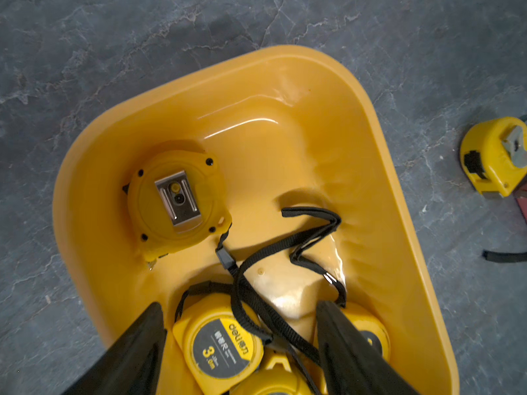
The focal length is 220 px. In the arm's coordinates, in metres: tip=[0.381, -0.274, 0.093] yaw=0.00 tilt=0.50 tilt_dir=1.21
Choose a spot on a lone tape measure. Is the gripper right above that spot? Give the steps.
Lone tape measure: at (179, 201)
Spot straight below the gripper: (219, 265)
Offset right in the picture ~ -0.027 m
Offset up in the picture ~ 0.045 m
Picture right, in the arm's axes = (cos(yaw), sin(yaw)) = (cos(0.00), sin(0.00)) = (1.000, 0.000)
Picture up, in the arm's axes = (-sin(yaw), cos(yaw)) = (0.000, 1.000)
Move = offset right * picture right + offset up * picture up = -0.027 * (1.000, 0.000) + 0.045 * (0.000, 1.000) = (-0.027, 0.045) m
Goal = tip + move = (0.381, -0.274) + (-0.027, 0.045) = (0.354, -0.229) m
Length of the move = sqrt((-0.027)**2 + 0.045**2) = 0.052 m
Lined up (within 0.02 m)? 0.052 >= 0.02, so no
